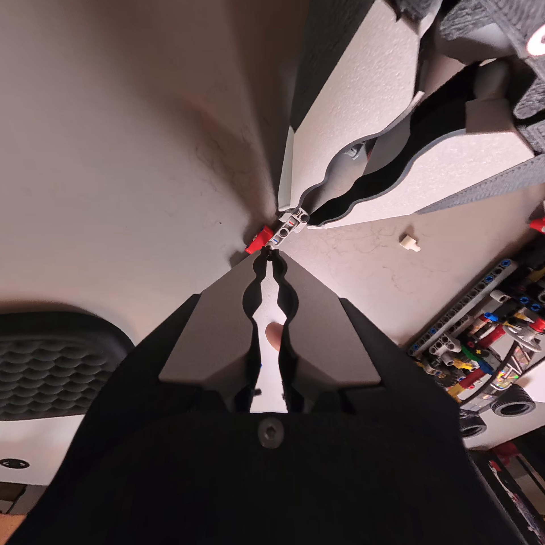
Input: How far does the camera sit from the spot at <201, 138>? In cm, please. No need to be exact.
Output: 13 cm
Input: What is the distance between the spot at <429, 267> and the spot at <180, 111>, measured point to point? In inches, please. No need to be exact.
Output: 8 in
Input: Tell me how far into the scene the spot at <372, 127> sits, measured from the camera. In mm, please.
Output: 77 mm
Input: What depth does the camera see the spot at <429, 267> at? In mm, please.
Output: 187 mm
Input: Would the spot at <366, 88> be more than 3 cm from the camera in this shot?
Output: Yes
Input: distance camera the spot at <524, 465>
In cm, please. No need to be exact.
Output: 163 cm
